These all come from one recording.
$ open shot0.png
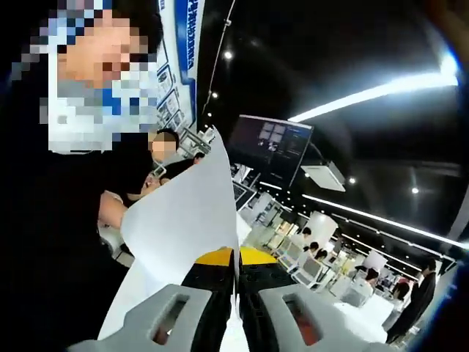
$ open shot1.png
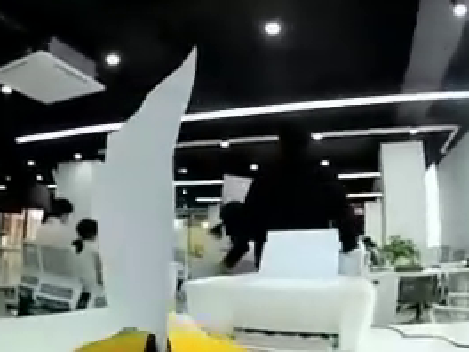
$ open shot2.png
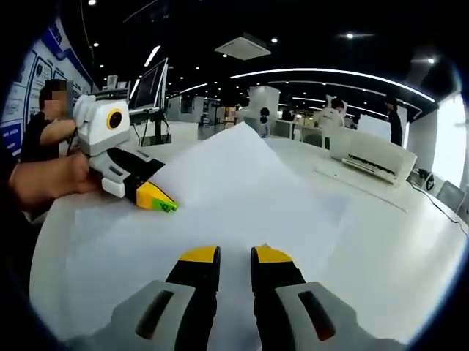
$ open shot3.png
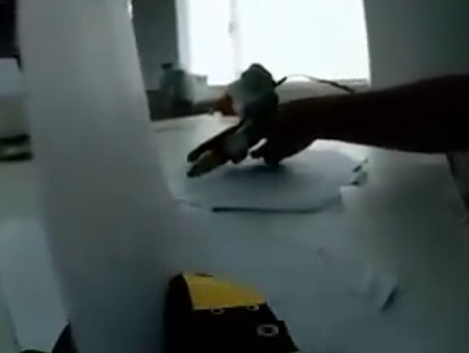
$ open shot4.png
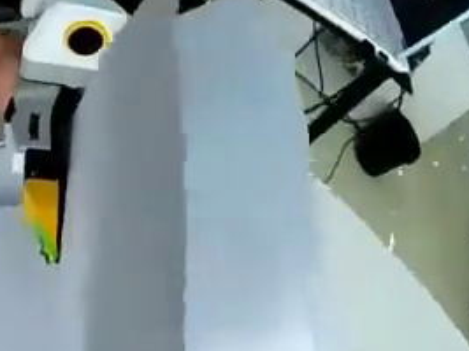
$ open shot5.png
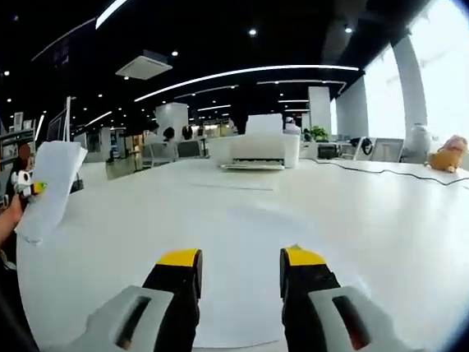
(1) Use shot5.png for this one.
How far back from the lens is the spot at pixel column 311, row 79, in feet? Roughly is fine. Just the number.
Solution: 14
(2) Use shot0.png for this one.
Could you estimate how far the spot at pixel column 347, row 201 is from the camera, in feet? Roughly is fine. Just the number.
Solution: 12
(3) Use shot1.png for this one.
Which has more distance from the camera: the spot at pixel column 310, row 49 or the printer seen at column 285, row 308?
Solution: spot at pixel column 310, row 49
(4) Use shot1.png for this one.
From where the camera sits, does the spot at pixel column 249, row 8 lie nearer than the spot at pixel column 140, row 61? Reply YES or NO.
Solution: YES.
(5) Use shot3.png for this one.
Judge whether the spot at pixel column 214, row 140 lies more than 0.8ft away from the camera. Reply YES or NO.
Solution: YES.
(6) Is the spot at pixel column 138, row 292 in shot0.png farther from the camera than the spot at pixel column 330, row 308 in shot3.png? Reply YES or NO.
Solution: YES.
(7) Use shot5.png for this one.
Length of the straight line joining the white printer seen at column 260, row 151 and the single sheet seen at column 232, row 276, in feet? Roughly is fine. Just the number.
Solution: 2
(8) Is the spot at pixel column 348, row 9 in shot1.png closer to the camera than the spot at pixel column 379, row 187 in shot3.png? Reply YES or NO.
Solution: NO.
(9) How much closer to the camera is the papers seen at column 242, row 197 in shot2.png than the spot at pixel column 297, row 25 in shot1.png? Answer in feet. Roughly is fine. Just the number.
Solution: 10
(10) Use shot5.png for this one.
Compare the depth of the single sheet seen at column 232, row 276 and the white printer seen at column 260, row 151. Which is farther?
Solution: white printer
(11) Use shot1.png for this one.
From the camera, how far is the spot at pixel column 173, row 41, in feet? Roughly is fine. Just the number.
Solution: 11
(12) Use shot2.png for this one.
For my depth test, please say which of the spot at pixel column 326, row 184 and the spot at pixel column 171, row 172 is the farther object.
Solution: spot at pixel column 326, row 184
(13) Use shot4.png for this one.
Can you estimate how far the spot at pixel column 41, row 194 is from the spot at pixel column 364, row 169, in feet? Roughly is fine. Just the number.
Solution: 6
